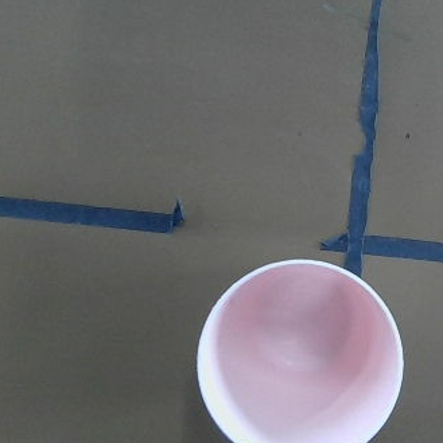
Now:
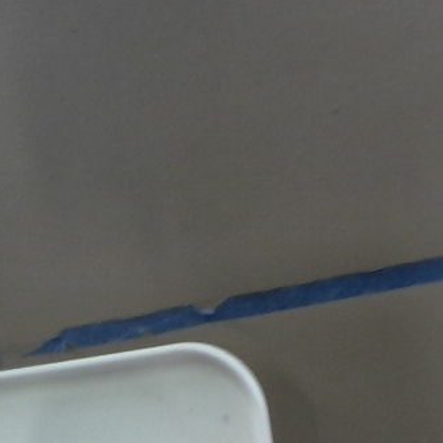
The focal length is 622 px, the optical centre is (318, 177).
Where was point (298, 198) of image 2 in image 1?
out of view
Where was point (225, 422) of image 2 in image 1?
out of view
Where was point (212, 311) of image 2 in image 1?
out of view
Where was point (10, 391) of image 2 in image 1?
out of view
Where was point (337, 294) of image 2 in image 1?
out of view
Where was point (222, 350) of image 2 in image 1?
out of view
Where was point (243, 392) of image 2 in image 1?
out of view
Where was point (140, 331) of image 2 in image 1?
out of view
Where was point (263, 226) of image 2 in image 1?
out of view
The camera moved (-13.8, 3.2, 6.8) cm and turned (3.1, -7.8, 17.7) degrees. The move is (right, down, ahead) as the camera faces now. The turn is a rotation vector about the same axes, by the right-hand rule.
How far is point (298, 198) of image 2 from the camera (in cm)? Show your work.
Same point in image 1: out of view, so can't triangulate
Depth by eye ≈ 27.3 cm
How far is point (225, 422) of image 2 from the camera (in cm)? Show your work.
Same point in image 1: out of view, so can't triangulate
Depth by eye ≈ 26.9 cm
